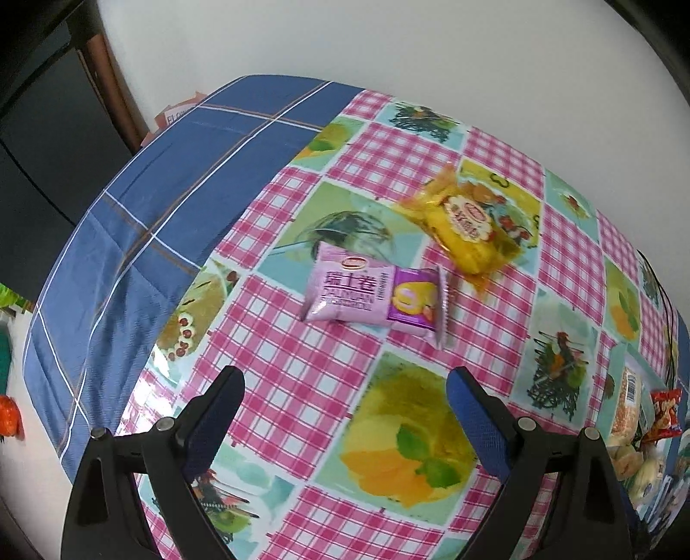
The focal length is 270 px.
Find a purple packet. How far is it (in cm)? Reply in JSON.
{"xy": [350, 286], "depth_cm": 17.8}
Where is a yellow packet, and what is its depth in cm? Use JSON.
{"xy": [446, 209], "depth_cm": 18.9}
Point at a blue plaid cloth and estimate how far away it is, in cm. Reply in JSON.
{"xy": [140, 246], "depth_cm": 22.7}
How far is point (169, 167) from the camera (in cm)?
27.4
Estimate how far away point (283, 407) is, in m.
0.18
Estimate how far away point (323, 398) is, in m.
0.18
